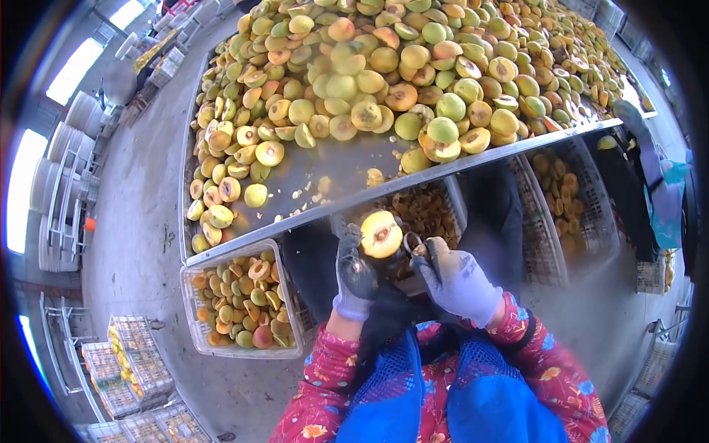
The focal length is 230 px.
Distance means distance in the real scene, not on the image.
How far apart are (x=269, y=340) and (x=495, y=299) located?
2.064ft

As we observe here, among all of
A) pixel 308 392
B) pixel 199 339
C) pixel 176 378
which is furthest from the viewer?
pixel 176 378

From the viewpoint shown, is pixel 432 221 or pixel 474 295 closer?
pixel 474 295

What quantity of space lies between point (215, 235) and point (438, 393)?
564mm

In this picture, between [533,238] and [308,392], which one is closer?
[308,392]

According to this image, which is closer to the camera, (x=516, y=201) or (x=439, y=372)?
(x=439, y=372)

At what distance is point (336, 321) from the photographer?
32.6cm

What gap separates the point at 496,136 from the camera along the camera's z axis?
367 mm

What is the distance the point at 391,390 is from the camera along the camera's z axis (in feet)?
0.750

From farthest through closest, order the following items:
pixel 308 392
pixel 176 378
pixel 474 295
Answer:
pixel 176 378 > pixel 308 392 > pixel 474 295

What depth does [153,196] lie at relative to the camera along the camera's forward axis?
1.238 m

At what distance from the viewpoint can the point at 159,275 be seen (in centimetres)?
110.0

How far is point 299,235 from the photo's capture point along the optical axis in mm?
488

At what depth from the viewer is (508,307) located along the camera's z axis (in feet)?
0.820

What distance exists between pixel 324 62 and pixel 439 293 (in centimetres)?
52.5

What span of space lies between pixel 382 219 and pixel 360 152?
0.224 meters

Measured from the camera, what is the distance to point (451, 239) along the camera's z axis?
0.627 m

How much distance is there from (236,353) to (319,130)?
73.3 centimetres

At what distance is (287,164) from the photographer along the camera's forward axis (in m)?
0.519

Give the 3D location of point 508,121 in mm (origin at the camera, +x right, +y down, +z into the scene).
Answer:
(308, -206, 338)

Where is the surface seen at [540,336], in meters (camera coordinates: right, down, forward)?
(0.278, 0.167, 0.219)

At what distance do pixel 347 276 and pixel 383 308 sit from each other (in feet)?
0.661

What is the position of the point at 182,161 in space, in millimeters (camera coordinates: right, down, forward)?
(-556, -207, 557)
